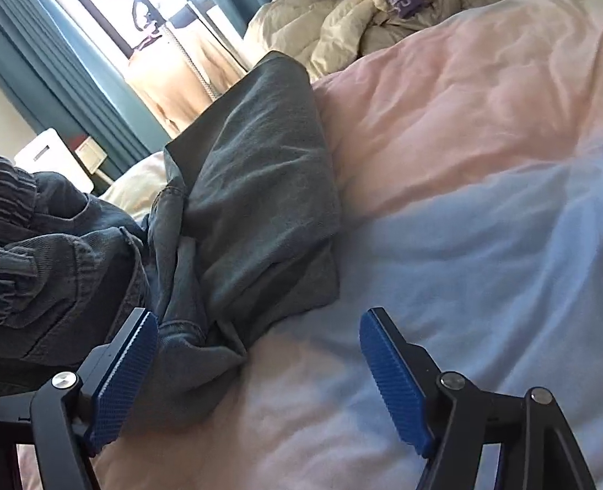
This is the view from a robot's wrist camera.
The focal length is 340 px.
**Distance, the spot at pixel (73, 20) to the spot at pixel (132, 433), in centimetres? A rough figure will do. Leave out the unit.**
177

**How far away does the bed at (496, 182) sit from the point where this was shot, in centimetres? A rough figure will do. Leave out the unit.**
21

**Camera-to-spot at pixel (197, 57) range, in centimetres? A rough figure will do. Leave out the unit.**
112

